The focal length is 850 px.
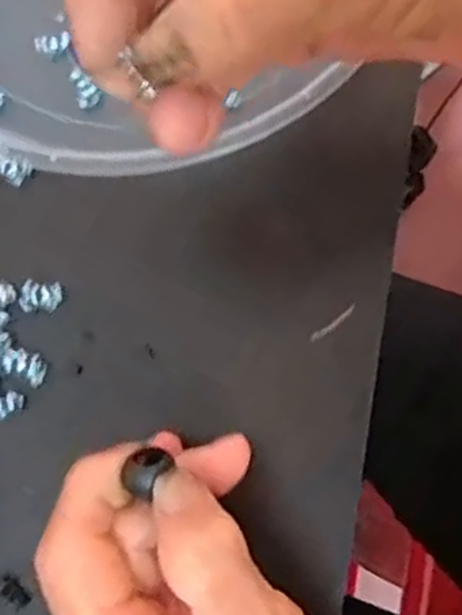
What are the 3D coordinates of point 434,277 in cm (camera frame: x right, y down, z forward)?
(26.7, -4.1, 110.6)

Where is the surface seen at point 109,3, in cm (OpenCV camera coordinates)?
(-2.8, -7.1, 19.4)

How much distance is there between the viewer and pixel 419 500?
511 millimetres

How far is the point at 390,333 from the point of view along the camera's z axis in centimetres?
52.0

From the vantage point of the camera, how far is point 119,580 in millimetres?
241

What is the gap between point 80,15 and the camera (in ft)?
0.63

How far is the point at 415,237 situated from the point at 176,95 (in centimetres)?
93.5

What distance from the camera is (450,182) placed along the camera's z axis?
42.25 inches

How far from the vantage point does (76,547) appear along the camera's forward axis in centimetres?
24.2

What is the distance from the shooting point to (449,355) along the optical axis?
0.52 metres

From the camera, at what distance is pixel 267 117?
28.0cm

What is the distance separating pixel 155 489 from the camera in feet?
0.81

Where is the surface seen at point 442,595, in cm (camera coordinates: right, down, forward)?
(13.3, 17.9, 54.9)

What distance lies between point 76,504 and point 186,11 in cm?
14.0
